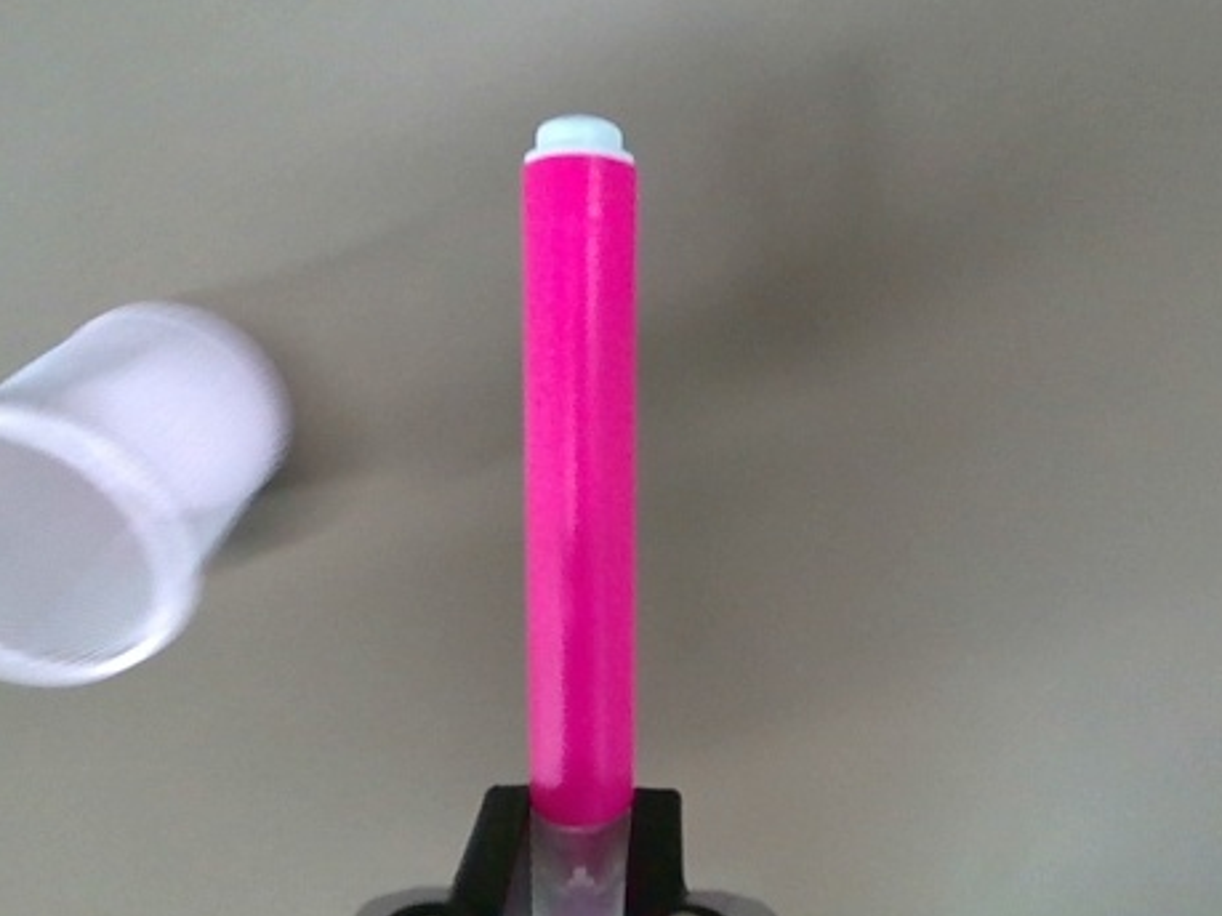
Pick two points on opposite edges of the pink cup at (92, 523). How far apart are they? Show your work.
Physical size ~ 9.0 cm
Edge pixels: (11, 377), (162, 647)
Size in the image = sqrt((162 - 11)**2 + (647 - 377)**2) = 309 px
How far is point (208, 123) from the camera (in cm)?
32.4
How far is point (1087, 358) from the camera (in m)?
0.358
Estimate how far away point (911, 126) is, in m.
0.321
